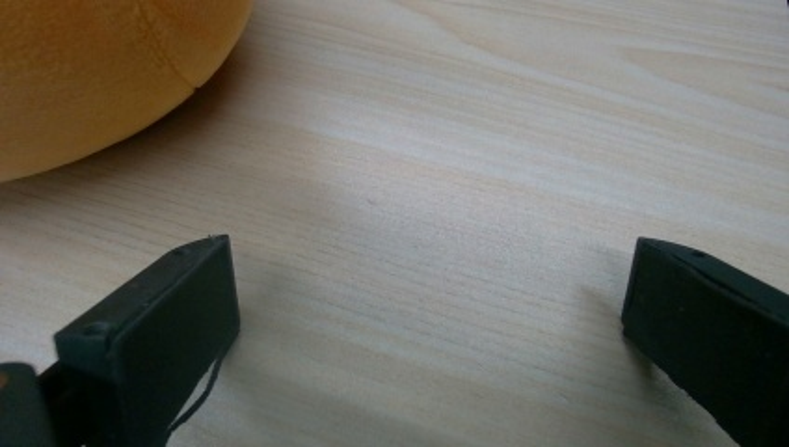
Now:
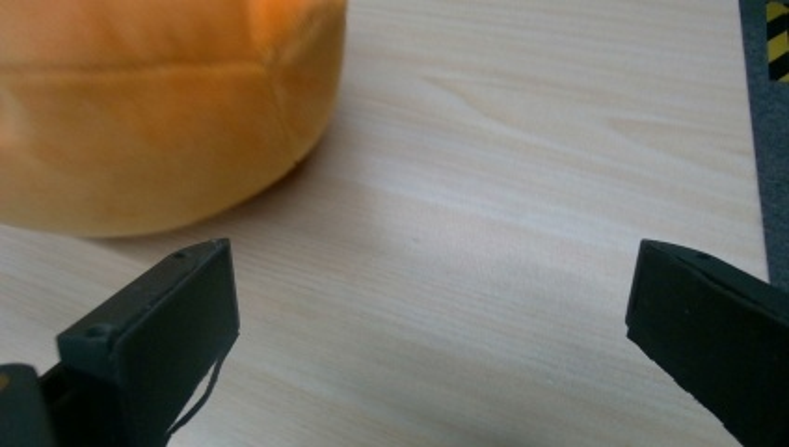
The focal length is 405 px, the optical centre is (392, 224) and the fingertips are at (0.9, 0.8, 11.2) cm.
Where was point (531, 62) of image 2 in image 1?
out of view
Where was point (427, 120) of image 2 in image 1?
[386, 46]
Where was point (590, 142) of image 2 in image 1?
[603, 77]
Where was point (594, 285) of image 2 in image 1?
[618, 261]
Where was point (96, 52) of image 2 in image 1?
out of view
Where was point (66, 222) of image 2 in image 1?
out of view
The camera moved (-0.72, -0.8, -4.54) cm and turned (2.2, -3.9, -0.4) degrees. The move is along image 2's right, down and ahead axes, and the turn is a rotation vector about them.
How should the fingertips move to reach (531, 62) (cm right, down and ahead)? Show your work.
Same point in image 1: out of view, so can't triangulate
Depth ≈ 20.5 cm
Right of the camera = (x - centre x) · depth / focal length = (531 - 392) · 20.5 / 405 = 7.0 cm
Down from the camera = (y - centre y) · depth / focal length = (62 - 224) · 20.5 / 405 = -8.2 cm
Offset = (right, down, depth) - fingertips = (7.0, -8.2, 20.5) - (0.9, 0.8, 11.2) = (6.1, -9.0, 9.3) cm
Between the fingers? no
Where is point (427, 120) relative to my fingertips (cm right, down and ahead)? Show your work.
Same point in image 1: (386, 46)
Lens distortion: small
Corrected for the turn = (386, 46) rotated by (-2.2, 3.9, 0.4) degrees = (415, 64)
Parallax in y = 64 - 120 = -56 px
Pixels from centre = 64 - 224 = -160 px
Depth = (focal length · move down - pixels from centre · move ahead) / parallax = (405 · (-0.8) - (-160) · (-4.54)) / (-56) = (-324 - 726.4) / (-56) = -1050.4 / (-56) = 18.8 cm
Right of the camera = (x - centre x) · depth / focal length = (427 - 392) · 18.8 / 405 = 1.6 cm
Down from the camera = (y - centre y) · depth / focal length = (120 - 224) · 18.8 / 405 = -4.8 cm
Offset = (right, down, depth) - fingertips = (1.6, -4.8, 18.8) - (0.9, 0.8, 11.2) = (0.7, -5.6, 7.6) cm
Between the fingers? no
